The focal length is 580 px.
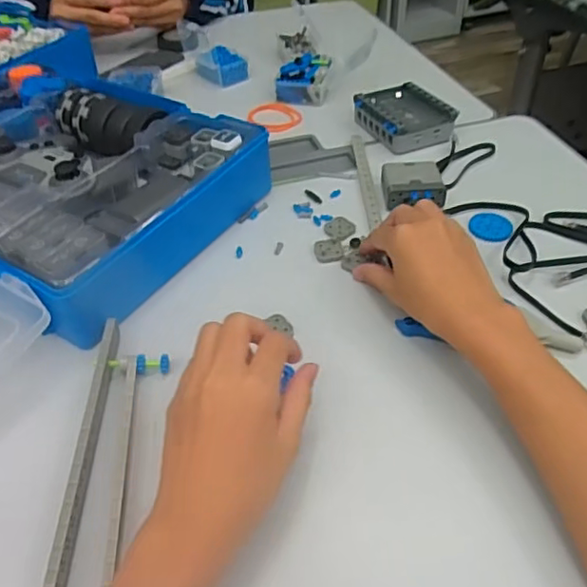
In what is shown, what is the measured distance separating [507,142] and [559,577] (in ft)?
1.482

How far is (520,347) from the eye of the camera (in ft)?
1.225

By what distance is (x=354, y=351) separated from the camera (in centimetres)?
45.5

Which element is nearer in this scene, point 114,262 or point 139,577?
point 139,577

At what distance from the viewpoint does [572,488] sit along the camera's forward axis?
330 millimetres

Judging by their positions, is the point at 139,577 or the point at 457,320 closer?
the point at 139,577

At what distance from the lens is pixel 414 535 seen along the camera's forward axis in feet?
1.226

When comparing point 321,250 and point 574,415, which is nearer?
point 574,415

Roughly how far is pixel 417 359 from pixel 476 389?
4.9 centimetres

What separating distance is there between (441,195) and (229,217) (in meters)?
0.204

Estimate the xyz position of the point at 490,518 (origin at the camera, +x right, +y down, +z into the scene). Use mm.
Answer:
(123, 140, 365)

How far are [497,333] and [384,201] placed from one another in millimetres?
225

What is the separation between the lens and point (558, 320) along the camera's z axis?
461mm

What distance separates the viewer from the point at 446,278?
0.407 meters

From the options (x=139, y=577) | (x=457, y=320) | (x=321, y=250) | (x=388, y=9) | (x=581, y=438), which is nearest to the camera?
(x=139, y=577)

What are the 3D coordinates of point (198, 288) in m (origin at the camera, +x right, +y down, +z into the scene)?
(-0.082, -0.004, 0.502)

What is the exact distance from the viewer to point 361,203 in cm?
57.4

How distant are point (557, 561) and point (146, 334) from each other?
0.321m

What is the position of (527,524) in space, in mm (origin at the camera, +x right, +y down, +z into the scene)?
(142, 141, 356)

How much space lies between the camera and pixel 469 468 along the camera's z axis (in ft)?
1.274

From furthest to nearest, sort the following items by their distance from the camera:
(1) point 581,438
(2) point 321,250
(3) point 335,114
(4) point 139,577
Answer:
1. (3) point 335,114
2. (2) point 321,250
3. (1) point 581,438
4. (4) point 139,577

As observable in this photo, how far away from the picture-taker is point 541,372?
35.9 cm

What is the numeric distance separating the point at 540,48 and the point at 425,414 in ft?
3.340
